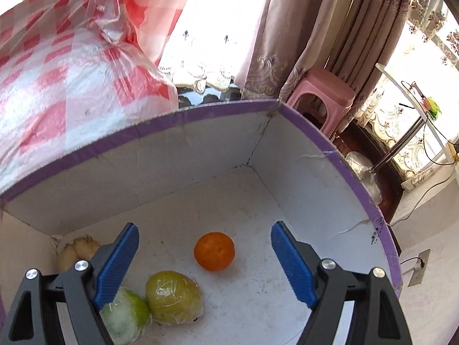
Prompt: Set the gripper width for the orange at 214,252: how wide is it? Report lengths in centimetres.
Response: 4.2 centimetres

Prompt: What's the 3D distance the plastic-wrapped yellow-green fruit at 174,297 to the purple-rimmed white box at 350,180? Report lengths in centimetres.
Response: 20.0 centimetres

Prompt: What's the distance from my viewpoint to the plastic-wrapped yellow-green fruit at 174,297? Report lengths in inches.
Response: 6.1 inches

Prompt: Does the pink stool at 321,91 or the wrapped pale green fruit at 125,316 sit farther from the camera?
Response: The pink stool

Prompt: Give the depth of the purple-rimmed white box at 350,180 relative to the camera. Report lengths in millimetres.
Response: 150 millimetres

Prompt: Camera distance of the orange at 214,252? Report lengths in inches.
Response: 7.1 inches

